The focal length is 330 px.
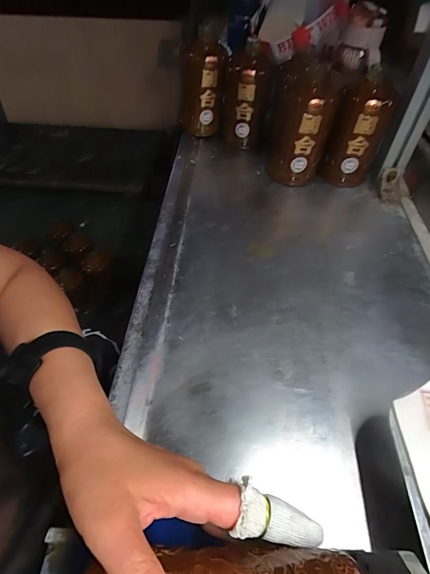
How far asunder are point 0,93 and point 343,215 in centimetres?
247.5

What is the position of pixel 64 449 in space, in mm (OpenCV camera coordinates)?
(-94, 101, 205)

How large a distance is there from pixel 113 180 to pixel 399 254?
149.2cm

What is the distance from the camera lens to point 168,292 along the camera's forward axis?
437 millimetres

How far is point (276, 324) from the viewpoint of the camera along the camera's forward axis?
41.0cm

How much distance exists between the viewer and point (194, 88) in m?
0.630

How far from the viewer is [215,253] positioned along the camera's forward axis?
1.605 feet

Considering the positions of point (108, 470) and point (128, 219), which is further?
point (128, 219)

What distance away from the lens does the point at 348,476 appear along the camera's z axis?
0.311m

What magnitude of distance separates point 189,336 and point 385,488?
0.247 m

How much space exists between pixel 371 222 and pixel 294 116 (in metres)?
0.221

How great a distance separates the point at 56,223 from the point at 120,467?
1.696 meters

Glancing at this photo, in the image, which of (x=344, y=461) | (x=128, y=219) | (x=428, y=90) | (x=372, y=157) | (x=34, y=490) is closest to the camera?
(x=34, y=490)

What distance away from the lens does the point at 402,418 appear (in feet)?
0.934

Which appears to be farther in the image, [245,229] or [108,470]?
[245,229]

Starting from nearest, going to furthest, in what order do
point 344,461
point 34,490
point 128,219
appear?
point 34,490 → point 344,461 → point 128,219

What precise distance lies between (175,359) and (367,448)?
0.219 meters

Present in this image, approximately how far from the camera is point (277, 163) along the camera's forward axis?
23.53 inches

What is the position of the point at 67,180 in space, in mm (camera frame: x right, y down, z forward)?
(-762, -548, 1691)

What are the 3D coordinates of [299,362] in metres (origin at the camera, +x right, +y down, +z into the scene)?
(0.098, 0.088, 0.381)

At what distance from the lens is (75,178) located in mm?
1716

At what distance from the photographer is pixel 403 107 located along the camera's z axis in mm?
529

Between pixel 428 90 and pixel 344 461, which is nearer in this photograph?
pixel 344 461
